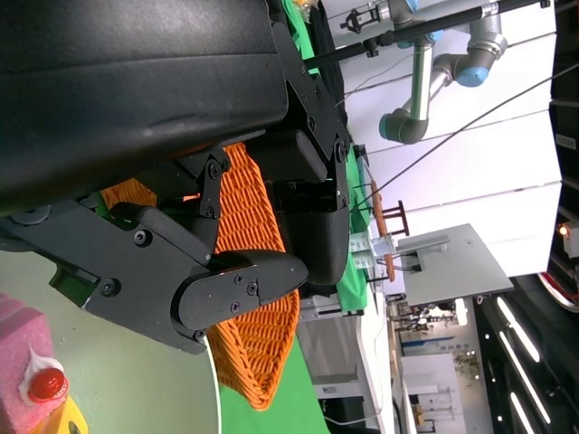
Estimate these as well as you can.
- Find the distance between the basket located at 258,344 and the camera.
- Somewhere near 1.3 feet.
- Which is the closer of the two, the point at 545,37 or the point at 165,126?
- The point at 165,126 is nearer the lens.
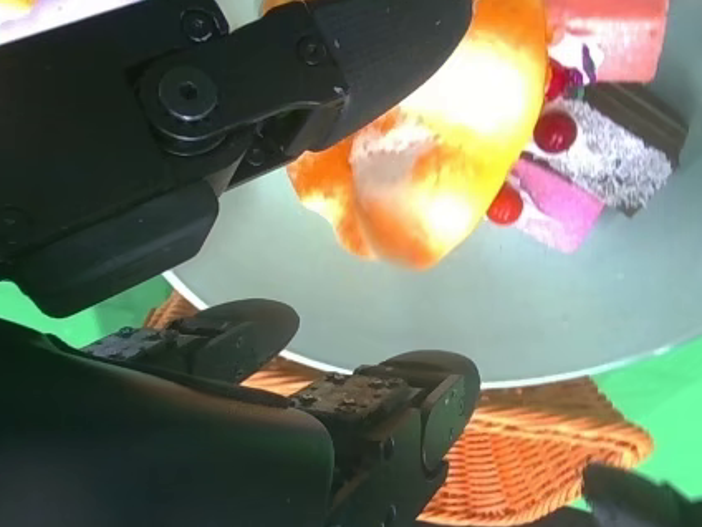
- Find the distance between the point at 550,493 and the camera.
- Somewhere near 1.4 feet.
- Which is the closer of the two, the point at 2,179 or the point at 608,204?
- The point at 2,179 is nearer the lens.
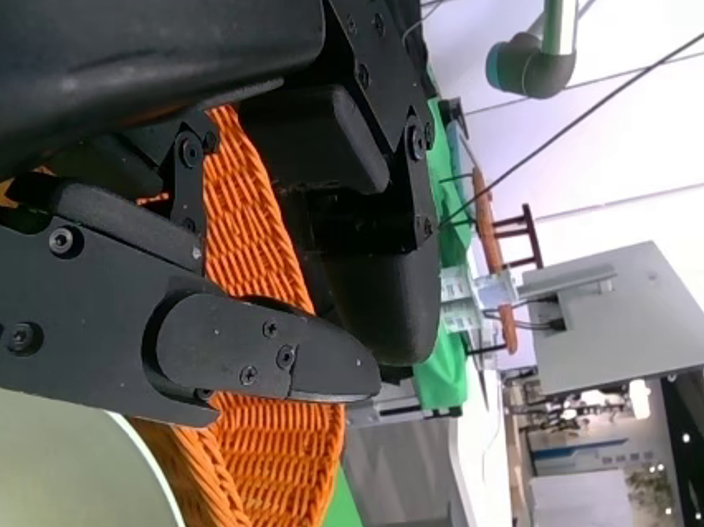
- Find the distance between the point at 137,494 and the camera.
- Somewhere near 0.8 feet.
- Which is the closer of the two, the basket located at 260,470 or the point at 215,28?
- The point at 215,28 is nearer the lens.
